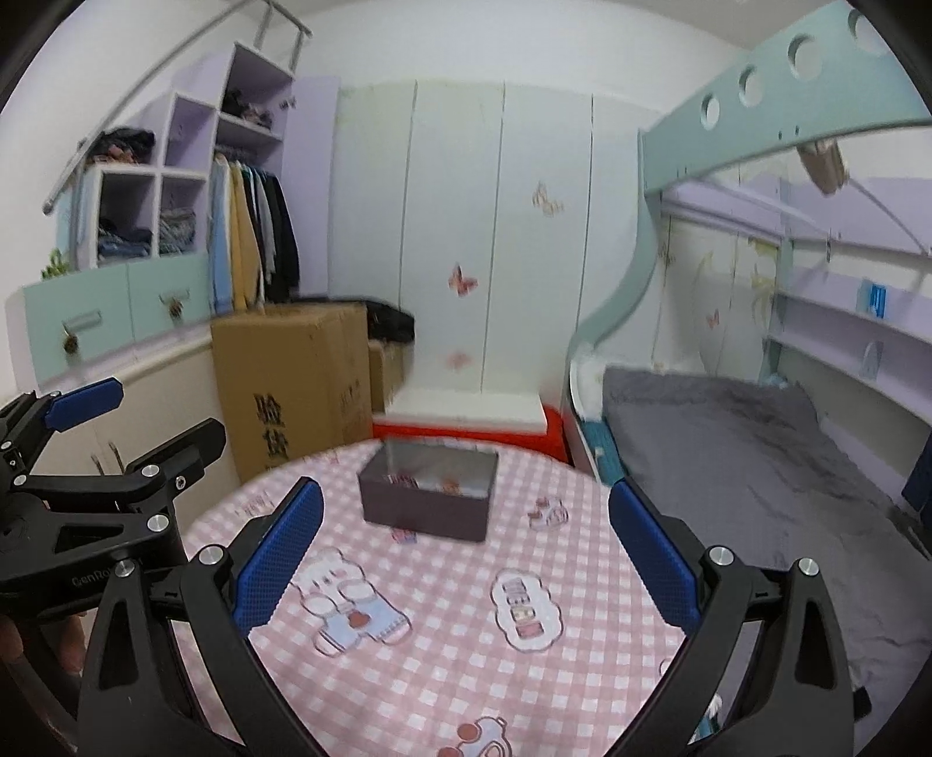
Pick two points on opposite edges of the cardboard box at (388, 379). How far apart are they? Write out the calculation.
Actual size ≈ 24.9 cm
Endpoints: (388, 342), (388, 403)
Size in pixels = 403 − 342 = 61 px
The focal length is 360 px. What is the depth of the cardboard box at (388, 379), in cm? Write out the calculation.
Depth = focal length × actual size / size in pixels = 360 × 24.9 / 61 = 147.0 cm
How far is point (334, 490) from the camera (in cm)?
43.0
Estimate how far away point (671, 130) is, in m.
0.896
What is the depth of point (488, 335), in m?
1.569
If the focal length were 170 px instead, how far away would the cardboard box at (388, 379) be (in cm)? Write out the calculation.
Depth = focal length × actual size / size in pixels = 170 × 24.9 / 61 = 69.4 cm
